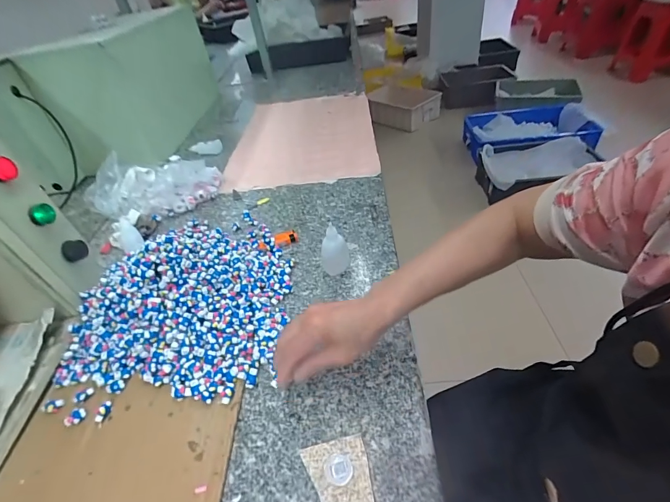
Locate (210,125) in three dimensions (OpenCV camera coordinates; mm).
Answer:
(-411, -412, 1154)

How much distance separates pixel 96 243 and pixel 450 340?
707mm

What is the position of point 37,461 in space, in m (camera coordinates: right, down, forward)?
(-0.322, 0.228, 0.380)

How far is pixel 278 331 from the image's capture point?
463 millimetres

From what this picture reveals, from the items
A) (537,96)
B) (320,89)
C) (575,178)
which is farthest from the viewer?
(537,96)

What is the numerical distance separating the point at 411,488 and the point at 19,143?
3.515 feet

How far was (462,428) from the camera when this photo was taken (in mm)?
448

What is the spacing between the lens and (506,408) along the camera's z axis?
17.52 inches

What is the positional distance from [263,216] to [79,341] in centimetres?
35.5

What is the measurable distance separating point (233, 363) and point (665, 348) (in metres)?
0.393

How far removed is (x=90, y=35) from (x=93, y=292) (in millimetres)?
1072

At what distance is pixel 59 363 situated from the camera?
45.9cm

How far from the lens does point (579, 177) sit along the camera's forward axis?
0.317 meters

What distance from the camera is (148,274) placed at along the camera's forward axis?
1.536 feet

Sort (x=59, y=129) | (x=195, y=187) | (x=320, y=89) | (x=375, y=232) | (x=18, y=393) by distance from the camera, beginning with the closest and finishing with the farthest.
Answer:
1. (x=18, y=393)
2. (x=375, y=232)
3. (x=195, y=187)
4. (x=59, y=129)
5. (x=320, y=89)

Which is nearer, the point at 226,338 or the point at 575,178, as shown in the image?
the point at 575,178

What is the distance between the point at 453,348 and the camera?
62.0 cm

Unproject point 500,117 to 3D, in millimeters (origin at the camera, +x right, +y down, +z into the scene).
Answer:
(1008, -815, 2136)

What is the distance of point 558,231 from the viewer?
32.0cm

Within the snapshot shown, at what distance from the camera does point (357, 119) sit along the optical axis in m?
1.141

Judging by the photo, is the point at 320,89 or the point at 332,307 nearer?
the point at 332,307

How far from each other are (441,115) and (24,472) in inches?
108.48

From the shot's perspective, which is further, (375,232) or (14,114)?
(14,114)
